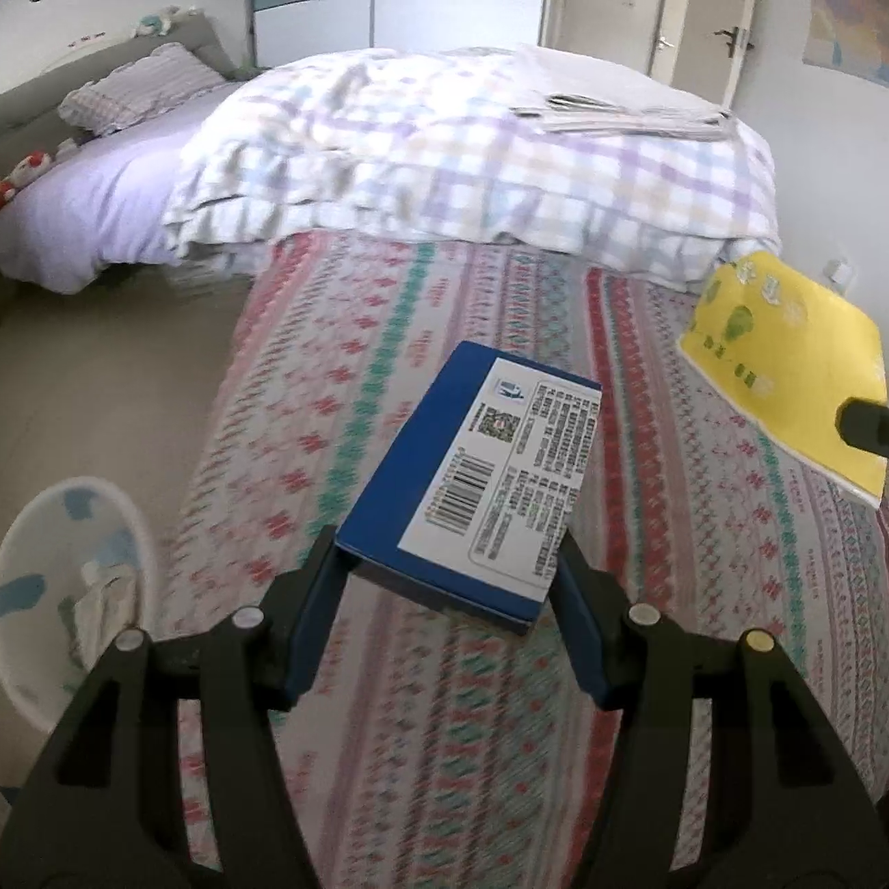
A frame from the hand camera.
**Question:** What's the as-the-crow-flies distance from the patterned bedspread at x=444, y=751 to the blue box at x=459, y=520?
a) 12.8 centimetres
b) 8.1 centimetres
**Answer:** a)

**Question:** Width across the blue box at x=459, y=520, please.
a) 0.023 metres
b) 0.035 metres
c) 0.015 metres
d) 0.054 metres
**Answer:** d)

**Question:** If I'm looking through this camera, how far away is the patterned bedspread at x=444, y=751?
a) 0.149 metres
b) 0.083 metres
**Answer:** a)

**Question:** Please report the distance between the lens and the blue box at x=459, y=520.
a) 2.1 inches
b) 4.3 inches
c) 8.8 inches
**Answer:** b)

